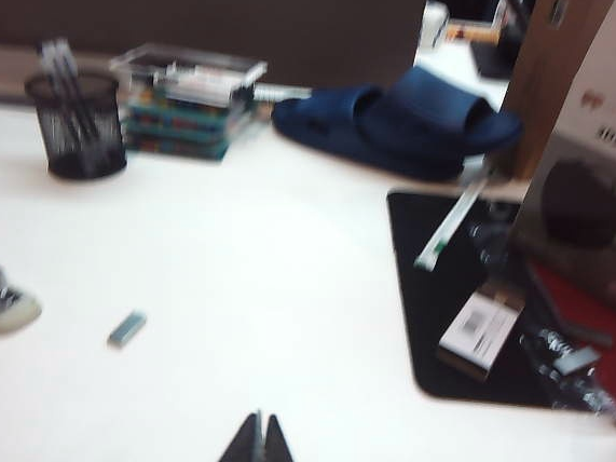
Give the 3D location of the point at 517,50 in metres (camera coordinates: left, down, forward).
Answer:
(-0.434, -0.375, 1.028)

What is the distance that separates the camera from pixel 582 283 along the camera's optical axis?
42.5cm

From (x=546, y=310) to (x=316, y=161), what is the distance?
1.060 ft

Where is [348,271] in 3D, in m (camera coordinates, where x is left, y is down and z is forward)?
(-0.037, 0.037, 0.443)

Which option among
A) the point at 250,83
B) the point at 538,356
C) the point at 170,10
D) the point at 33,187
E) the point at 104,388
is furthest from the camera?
the point at 170,10

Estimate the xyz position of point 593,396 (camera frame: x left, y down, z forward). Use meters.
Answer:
(-0.198, 0.115, 0.341)

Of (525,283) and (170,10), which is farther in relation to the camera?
(170,10)

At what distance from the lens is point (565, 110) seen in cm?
39.8

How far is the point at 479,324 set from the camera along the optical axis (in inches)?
14.66

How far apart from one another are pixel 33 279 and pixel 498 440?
1.213 feet

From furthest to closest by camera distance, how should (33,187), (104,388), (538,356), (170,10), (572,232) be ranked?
(170,10)
(33,187)
(572,232)
(538,356)
(104,388)

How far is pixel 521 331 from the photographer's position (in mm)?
386

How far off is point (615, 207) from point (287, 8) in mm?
521

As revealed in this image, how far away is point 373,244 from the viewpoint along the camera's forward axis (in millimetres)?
482

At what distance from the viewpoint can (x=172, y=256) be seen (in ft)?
1.45

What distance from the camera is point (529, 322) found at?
39.5cm

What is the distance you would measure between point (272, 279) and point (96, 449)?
18.8 cm

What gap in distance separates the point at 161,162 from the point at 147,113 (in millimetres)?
68

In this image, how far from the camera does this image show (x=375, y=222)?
1.686 feet

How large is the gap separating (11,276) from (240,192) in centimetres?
23.3

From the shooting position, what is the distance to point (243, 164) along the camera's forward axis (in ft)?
1.97

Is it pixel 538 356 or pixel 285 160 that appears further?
pixel 285 160
